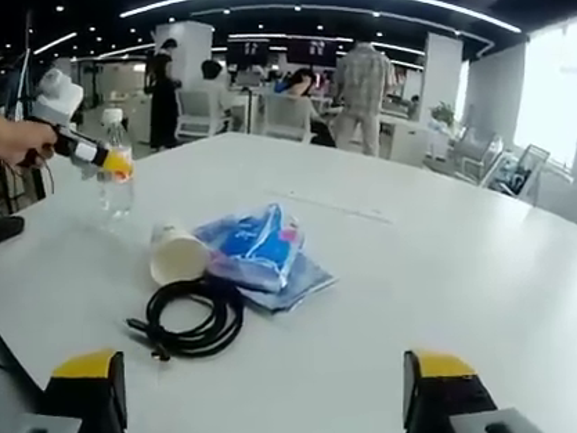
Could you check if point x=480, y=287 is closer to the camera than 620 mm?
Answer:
Yes
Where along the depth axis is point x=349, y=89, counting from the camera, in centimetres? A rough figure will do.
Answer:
From where the picture was taken, point x=349, y=89 is about 261 cm away.
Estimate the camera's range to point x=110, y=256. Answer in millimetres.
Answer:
Point x=110, y=256 appears at a camera distance of 375 mm.
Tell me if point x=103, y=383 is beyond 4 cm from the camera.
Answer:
Yes
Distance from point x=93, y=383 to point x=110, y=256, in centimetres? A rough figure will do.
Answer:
Point x=110, y=256 and point x=93, y=383 are 36 cm apart.
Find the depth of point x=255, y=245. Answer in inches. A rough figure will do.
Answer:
The range from the camera to point x=255, y=245 is 14 in.
